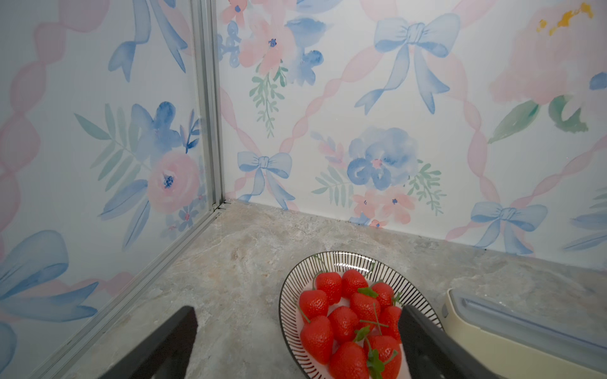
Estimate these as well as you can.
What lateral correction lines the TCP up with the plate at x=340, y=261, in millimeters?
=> Estimate: 67 mm to the right.
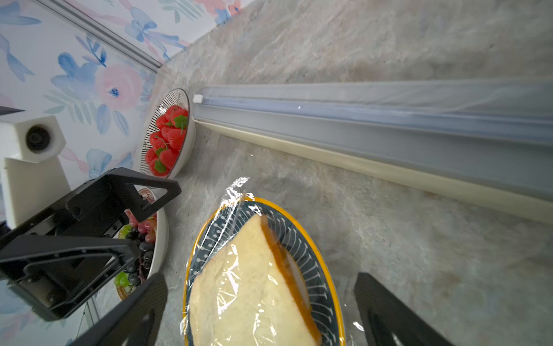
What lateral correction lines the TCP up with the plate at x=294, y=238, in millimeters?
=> Estimate: 26 mm to the right.
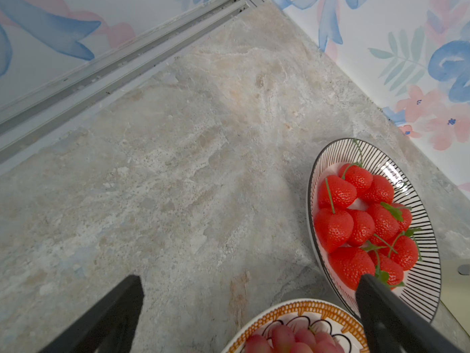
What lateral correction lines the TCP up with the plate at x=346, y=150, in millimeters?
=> Estimate: 121 mm to the right.
